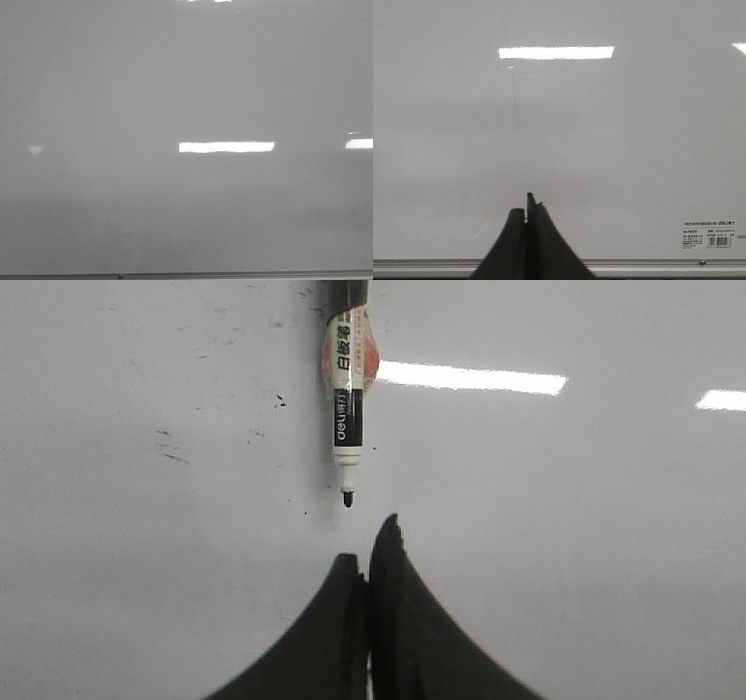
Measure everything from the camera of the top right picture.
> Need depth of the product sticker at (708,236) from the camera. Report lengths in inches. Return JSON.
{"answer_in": 12.4}
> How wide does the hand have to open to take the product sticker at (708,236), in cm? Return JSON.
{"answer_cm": 2.6}
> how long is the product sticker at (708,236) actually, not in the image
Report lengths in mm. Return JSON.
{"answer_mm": 48}
